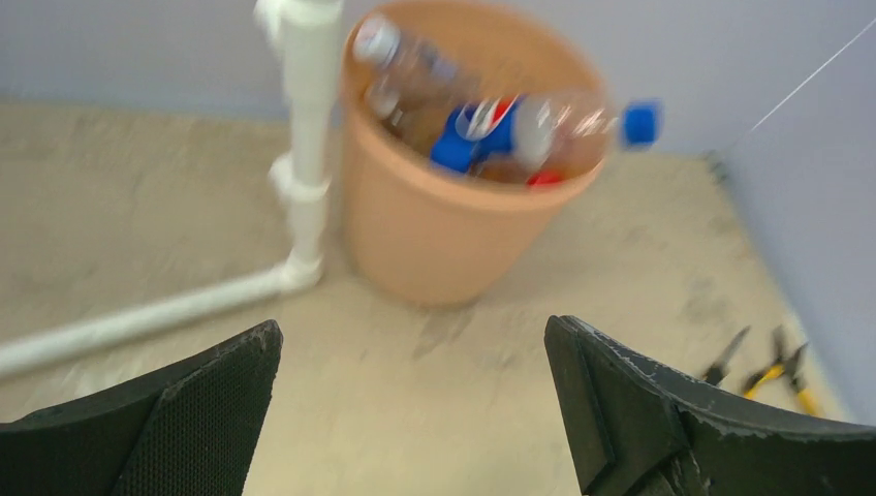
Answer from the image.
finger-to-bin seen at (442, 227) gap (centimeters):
21.5
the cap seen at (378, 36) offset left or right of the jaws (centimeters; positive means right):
-4.3
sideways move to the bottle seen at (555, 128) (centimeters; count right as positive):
9.6
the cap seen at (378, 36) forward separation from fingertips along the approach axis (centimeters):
27.3
